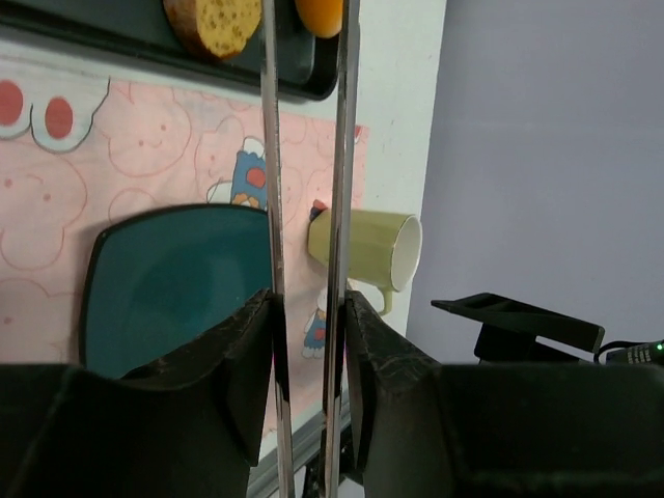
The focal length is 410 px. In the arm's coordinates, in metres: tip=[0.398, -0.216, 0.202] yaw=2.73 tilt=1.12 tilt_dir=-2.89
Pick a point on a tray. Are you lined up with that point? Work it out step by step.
Tray: at (125, 31)
Going straight down, the gripper lands at: (58, 233)
Gap right in the image ≈ 0.058 m
Gap up in the image ≈ 0.118 m
Image right, in the arm's axes = (cos(yaw), sin(yaw)) = (cos(2.73), sin(2.73)) = (-0.916, 0.400)
Image up, in the arm's axes = (-sin(yaw), cos(yaw)) = (-0.400, -0.916)
Move = gap right * image right + gap up * image up = 0.058 * (-0.916, 0.400) + 0.118 * (-0.400, -0.916) = (-0.100, -0.085) m
New position = tip + move = (0.398, -0.216) + (-0.100, -0.085) = (0.298, -0.301) m
Distance to move = sqrt((-0.100)^2 + (-0.085)^2) = 0.131 m
Lined up (within 0.02 m)? 0.131 >= 0.02, so no
